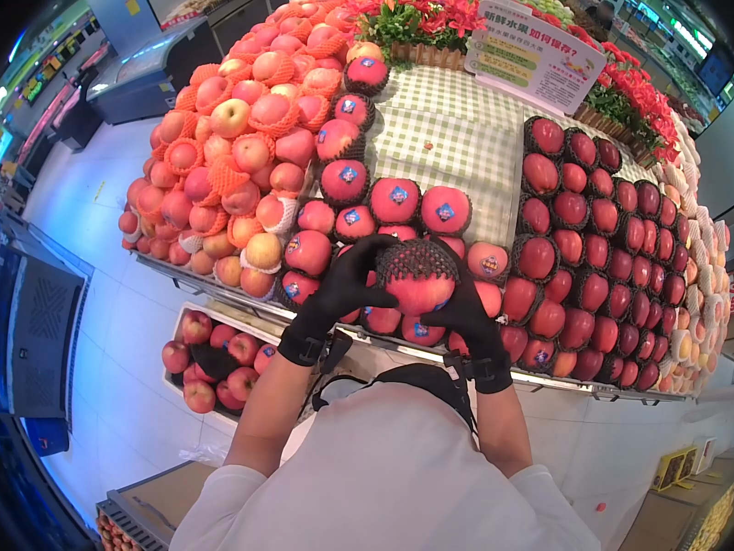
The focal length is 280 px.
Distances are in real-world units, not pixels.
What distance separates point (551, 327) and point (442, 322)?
1.136ft

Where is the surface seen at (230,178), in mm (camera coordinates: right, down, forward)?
(-273, -196, 499)

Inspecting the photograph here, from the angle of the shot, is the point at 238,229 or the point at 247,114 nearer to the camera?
the point at 247,114

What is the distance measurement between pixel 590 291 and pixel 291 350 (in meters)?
0.646

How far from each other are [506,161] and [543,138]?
0.122 meters

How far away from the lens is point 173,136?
0.507 metres

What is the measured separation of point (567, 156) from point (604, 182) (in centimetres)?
12.4

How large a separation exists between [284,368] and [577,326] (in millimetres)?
623

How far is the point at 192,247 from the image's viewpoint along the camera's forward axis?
2.072 feet

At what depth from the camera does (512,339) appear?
0.562 m

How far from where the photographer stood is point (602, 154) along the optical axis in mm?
495

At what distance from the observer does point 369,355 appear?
5.060 feet

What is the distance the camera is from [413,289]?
0.346m

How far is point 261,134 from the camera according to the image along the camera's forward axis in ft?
1.722

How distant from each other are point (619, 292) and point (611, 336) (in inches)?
4.61

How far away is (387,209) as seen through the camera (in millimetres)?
544

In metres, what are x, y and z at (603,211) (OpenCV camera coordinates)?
(0.559, -0.163, 0.489)

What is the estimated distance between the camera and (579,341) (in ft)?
1.703

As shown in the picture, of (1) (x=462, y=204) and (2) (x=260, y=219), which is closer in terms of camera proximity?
(1) (x=462, y=204)

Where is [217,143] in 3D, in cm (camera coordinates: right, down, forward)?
(-34.0, -30.2, 53.2)
